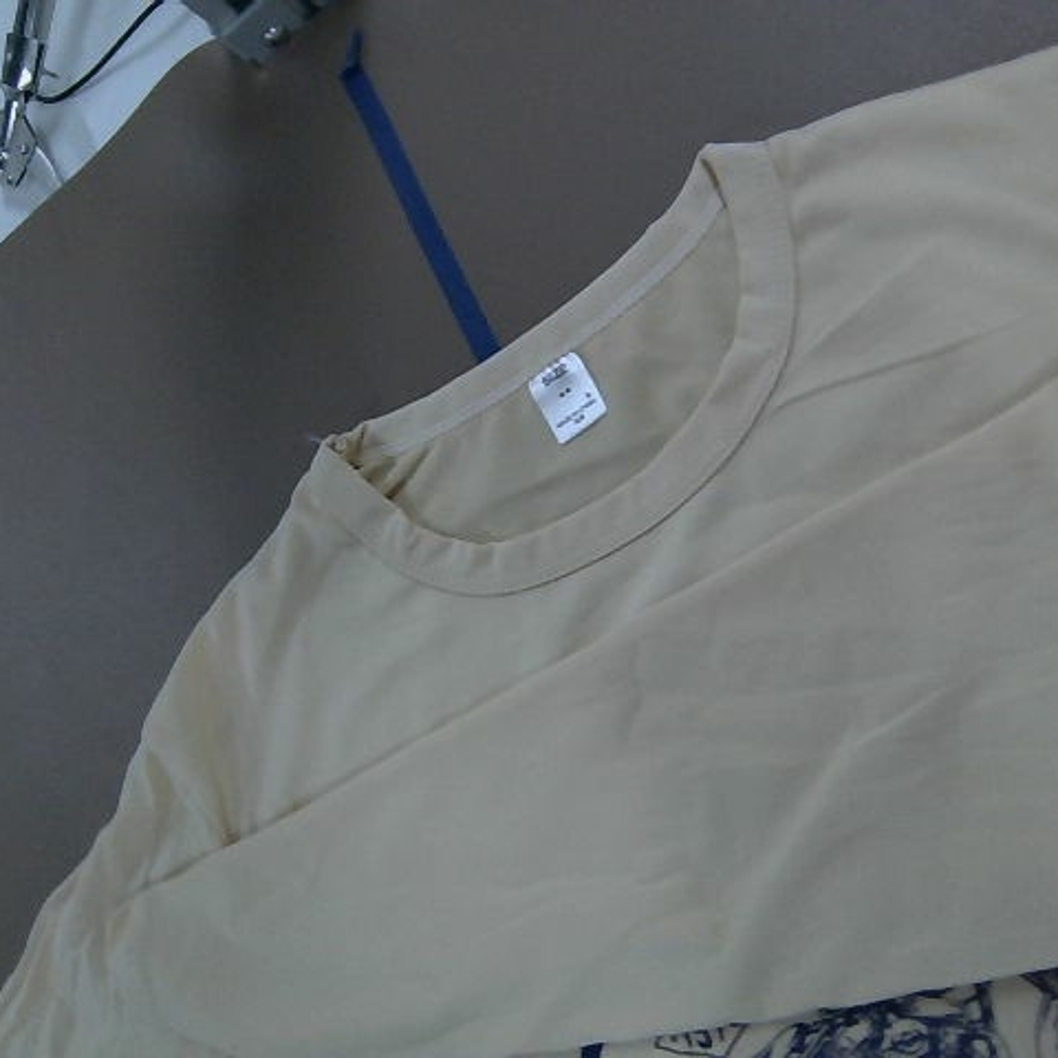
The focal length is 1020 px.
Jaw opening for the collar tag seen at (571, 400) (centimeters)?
approx. 2.1 centimeters
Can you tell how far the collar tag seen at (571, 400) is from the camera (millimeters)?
approx. 343 millimeters
